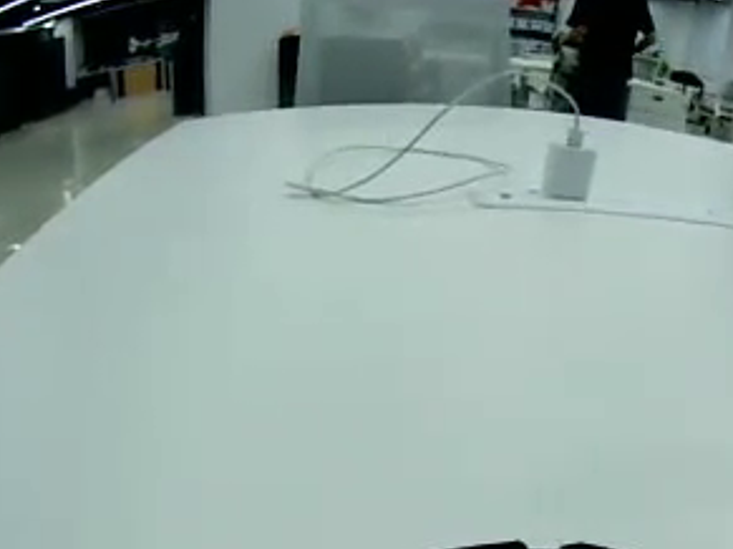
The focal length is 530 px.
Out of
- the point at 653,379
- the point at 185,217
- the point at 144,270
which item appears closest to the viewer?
the point at 653,379

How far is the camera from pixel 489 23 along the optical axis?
1.077 metres

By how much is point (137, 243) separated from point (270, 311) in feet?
0.648

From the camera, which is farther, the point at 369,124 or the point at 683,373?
the point at 369,124

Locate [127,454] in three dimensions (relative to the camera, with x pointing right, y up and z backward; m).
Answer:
(-0.111, -0.071, -0.213)

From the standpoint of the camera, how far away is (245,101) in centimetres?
507.1

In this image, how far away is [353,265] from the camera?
36.4 cm

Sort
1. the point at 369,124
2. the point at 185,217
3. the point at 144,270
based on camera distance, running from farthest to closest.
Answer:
the point at 369,124 > the point at 185,217 > the point at 144,270

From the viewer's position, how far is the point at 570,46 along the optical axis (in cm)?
268.0

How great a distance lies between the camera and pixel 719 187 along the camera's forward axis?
630 millimetres

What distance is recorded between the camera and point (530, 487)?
0.185 m

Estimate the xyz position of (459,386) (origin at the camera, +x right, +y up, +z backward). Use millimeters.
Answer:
(43, -52, -242)

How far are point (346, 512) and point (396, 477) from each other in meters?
0.026

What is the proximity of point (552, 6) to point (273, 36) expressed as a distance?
3.132m

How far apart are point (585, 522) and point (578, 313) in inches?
6.24

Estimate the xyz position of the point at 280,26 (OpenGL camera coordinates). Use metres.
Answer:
(-0.967, 2.462, -4.859)

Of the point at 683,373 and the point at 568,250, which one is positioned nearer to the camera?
the point at 683,373

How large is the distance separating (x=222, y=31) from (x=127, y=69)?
1.069 metres

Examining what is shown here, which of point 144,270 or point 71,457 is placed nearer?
point 71,457

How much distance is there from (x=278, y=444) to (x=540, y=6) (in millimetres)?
6517

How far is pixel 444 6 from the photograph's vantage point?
1070 millimetres

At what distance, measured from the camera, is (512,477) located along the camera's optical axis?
19.0 centimetres

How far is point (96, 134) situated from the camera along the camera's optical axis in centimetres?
440.9
